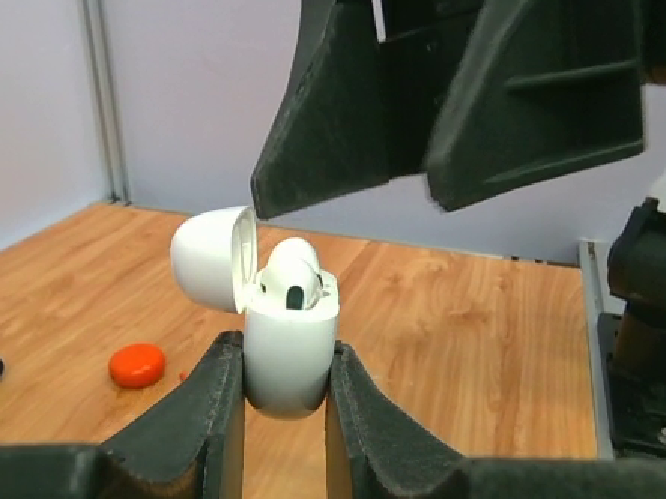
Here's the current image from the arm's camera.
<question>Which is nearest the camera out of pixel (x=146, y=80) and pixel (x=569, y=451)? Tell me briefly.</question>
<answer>Pixel (x=569, y=451), by the look of it.</answer>
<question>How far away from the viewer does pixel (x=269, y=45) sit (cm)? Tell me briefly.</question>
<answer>Somewhere near 83 centimeters.</answer>
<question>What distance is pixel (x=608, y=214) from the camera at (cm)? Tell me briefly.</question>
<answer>I'd estimate 79 centimeters.</answer>
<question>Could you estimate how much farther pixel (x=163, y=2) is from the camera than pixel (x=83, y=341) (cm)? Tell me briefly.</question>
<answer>30 centimeters, approximately.</answer>
